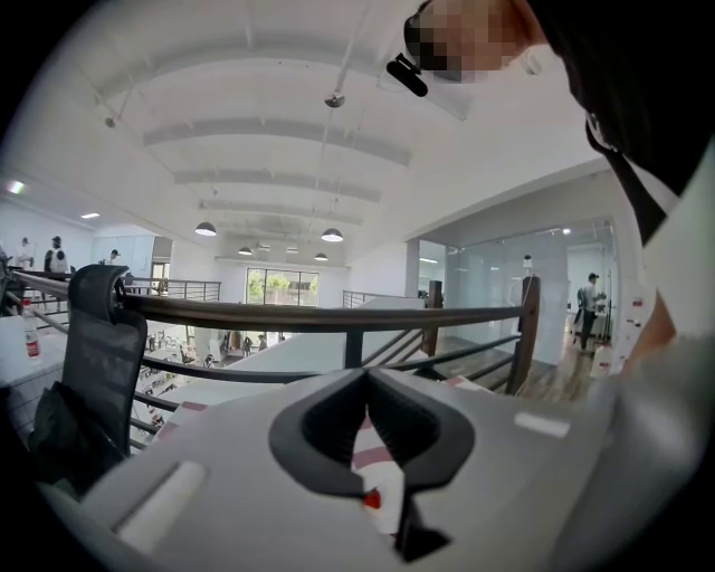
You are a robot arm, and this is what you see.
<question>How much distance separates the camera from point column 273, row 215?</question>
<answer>429.1 centimeters.</answer>
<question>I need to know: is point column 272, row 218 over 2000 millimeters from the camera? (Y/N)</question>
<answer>Y.</answer>
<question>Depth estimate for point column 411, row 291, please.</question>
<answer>350.6 centimeters.</answer>
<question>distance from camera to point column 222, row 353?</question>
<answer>480.6 centimeters.</answer>
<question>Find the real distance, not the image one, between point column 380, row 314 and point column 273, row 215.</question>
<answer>498.7 centimeters.</answer>
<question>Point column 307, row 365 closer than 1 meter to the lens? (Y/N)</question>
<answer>N.</answer>
